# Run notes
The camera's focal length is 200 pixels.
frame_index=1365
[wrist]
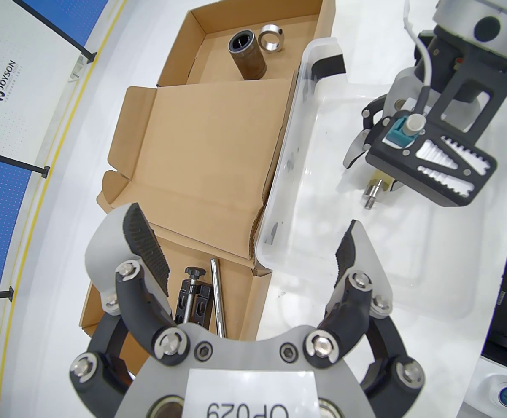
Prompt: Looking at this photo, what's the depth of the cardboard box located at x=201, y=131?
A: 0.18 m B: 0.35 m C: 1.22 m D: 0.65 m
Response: B: 0.35 m

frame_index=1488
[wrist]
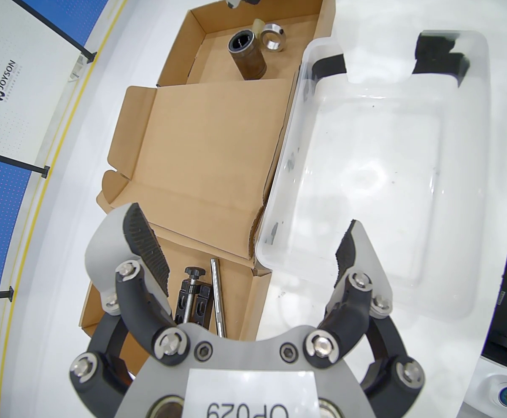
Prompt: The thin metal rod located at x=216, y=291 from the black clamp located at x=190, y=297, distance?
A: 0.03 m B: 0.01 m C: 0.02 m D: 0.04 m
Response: D: 0.04 m

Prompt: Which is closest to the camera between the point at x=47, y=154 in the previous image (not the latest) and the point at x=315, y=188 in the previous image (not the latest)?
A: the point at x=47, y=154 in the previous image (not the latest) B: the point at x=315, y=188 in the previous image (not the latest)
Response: B: the point at x=315, y=188 in the previous image (not the latest)

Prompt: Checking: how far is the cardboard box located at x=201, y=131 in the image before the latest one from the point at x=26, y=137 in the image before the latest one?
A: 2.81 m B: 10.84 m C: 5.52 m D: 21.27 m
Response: A: 2.81 m

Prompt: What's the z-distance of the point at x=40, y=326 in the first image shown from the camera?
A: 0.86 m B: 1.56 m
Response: B: 1.56 m

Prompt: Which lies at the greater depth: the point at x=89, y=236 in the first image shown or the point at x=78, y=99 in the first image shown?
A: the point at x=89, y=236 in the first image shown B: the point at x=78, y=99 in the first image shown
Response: B: the point at x=78, y=99 in the first image shown

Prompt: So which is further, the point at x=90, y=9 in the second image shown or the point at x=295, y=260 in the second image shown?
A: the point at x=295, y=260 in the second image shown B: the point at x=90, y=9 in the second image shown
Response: B: the point at x=90, y=9 in the second image shown

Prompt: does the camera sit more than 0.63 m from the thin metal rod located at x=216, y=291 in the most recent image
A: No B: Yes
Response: A: No

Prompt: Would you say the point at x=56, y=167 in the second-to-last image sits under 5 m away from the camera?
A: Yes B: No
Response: A: Yes

